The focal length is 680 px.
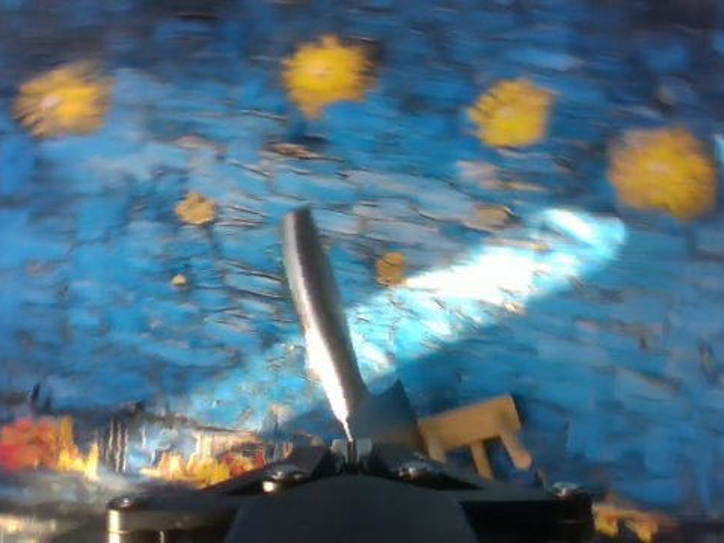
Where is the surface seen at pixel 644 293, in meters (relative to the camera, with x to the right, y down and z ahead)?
(0.180, 0.014, 0.434)

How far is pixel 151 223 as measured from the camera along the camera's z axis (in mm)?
452

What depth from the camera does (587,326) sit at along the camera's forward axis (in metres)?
0.44

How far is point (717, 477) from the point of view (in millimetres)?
438

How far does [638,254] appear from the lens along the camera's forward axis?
43.3 cm

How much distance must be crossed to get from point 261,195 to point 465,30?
0.17 metres

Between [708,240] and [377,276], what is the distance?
0.21 meters

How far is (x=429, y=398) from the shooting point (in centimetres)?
44.6

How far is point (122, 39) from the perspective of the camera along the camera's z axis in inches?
17.61

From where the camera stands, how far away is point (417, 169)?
1.442ft

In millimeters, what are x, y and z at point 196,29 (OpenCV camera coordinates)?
(-107, -158, 444)

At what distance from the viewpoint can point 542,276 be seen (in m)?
0.44

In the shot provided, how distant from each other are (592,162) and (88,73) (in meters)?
0.33

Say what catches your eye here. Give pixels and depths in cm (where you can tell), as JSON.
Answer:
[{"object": "handle", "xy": [319, 317]}, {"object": "rack peg", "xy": [477, 430], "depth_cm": 43.1}]

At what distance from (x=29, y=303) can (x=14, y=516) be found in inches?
5.72
